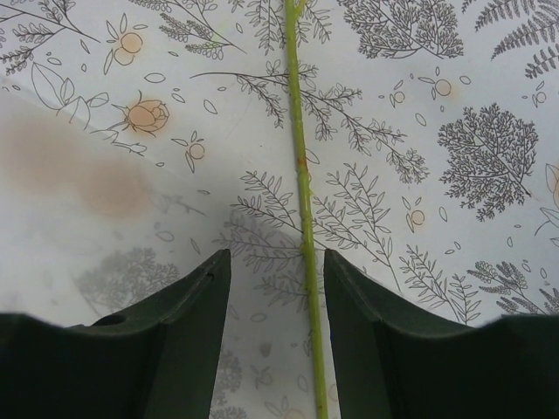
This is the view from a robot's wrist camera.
1. Is the surface at (x=245, y=351) nearer than 13 centimeters to the camera or not? Write 1 for yes and 0 for no.
0
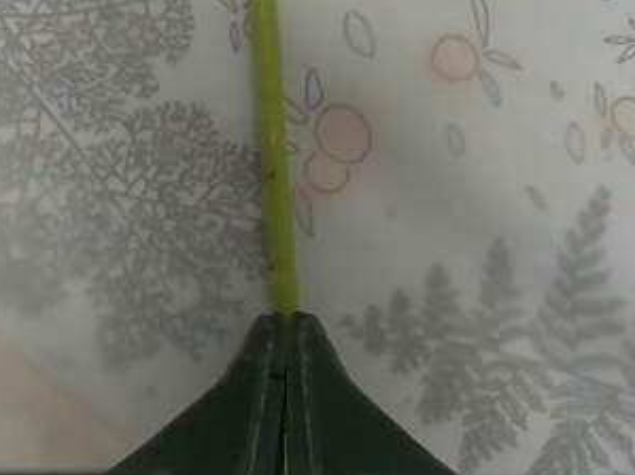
2. Is the surface at (x=215, y=39) nearer than 25 centimeters to the camera or not? Write 1 for yes and 0 for no.
1
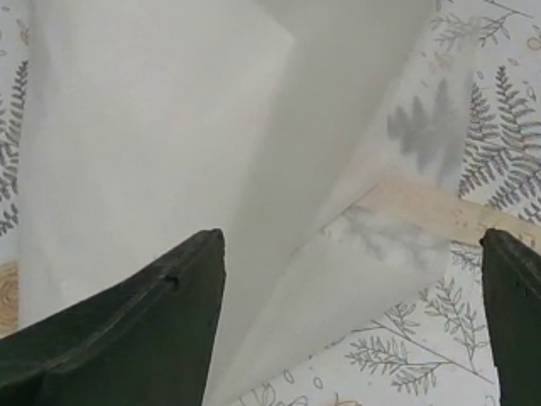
3. Is the surface at (x=65, y=190) nearer than 70 centimeters to the camera or not? Write 1 for yes and 0 for no.
1
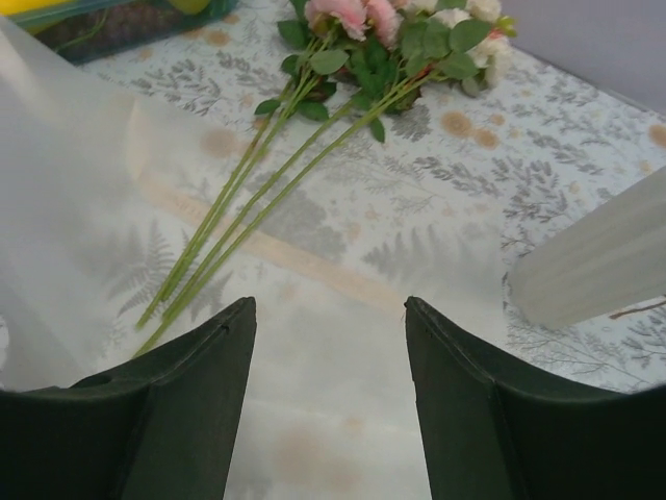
4. Is the surface at (x=78, y=26) nearer than 90 centimeters to the camera or not? Write 1 for yes and 0 for no.
1
